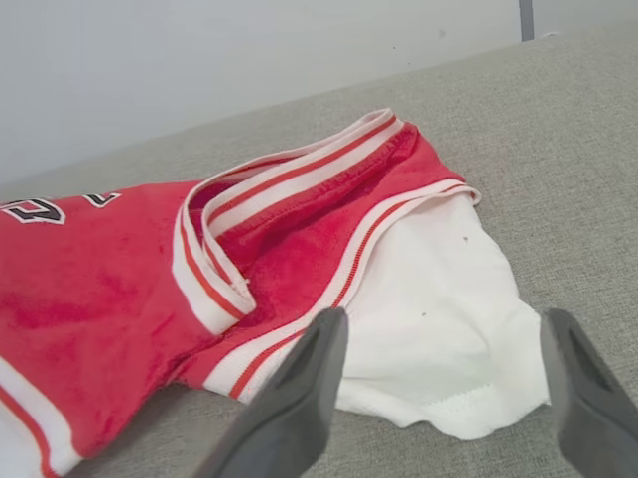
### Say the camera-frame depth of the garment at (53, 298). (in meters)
0.261 meters

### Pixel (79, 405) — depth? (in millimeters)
214 millimeters

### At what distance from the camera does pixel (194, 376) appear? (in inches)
8.0 inches

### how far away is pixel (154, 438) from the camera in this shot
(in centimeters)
21.7 centimeters

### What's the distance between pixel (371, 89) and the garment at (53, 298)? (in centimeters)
25.2 centimeters

